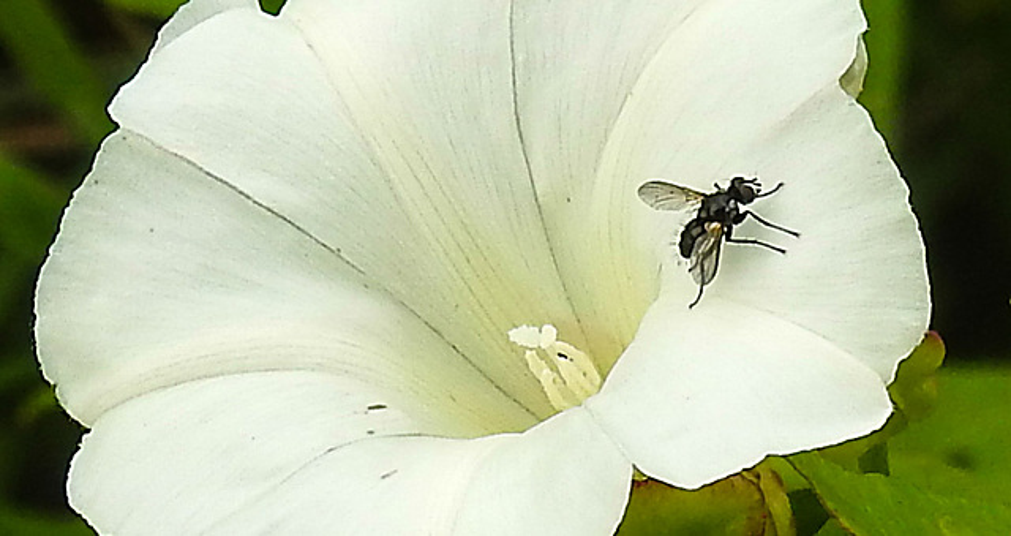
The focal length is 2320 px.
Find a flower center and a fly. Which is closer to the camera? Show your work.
Flower center: pixel (556, 366), depth ≈ 17.5 cm
Fly: pixel (710, 220), depth ≈ 15.1 cm
Comparison: 15.1 < 17.5
Closer to the camera: fly
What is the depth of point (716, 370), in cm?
14.5
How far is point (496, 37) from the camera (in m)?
0.17
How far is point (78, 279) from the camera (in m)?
0.16
